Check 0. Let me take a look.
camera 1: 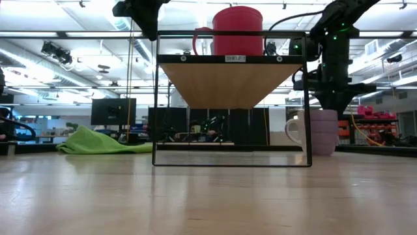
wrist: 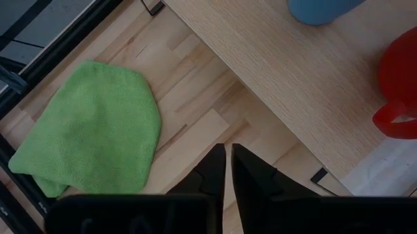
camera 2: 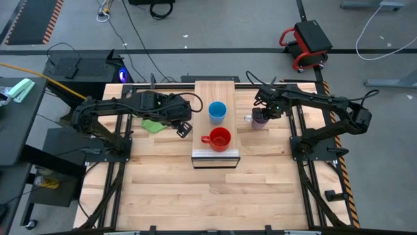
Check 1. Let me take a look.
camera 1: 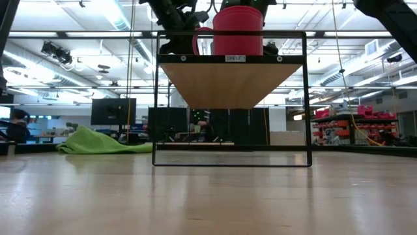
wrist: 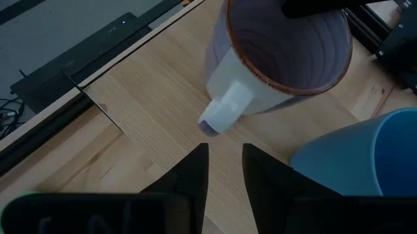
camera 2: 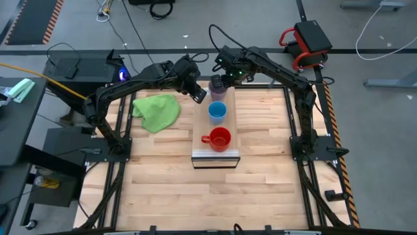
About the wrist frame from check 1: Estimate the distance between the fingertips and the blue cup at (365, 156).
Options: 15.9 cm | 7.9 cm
7.9 cm
